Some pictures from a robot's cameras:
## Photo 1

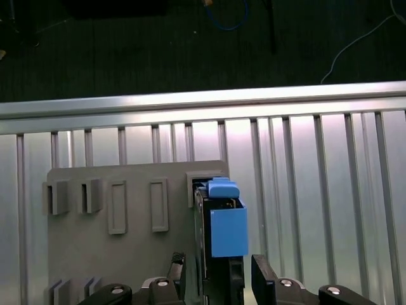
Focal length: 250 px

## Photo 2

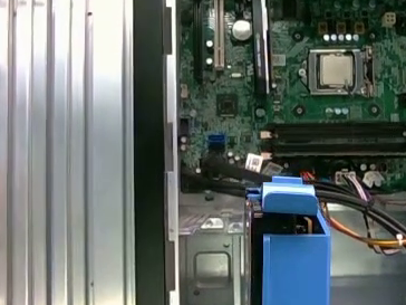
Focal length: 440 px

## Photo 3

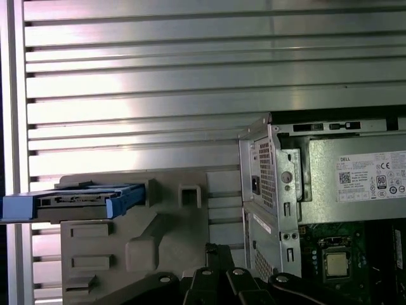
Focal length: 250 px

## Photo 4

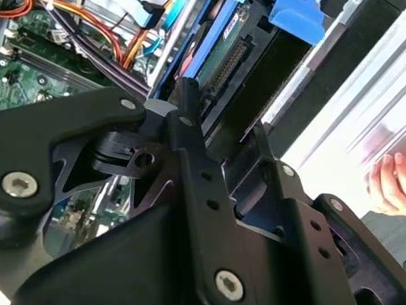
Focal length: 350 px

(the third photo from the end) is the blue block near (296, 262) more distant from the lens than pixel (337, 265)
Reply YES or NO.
NO
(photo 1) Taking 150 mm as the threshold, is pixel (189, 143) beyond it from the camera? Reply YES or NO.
YES
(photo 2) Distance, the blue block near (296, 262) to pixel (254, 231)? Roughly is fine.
about 16 mm
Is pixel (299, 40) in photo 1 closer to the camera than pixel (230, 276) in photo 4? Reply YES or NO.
NO
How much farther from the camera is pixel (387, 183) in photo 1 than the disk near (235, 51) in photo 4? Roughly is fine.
177 mm
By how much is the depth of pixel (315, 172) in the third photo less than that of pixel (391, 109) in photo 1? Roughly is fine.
91 mm
